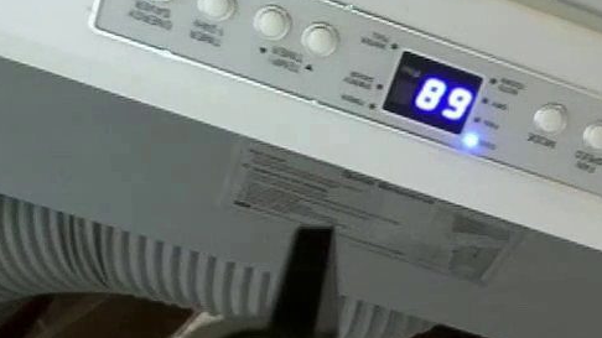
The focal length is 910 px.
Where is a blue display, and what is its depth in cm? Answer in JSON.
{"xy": [434, 92], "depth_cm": 42.3}
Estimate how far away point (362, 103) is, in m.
0.423
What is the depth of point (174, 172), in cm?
48.2
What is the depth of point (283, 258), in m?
0.521
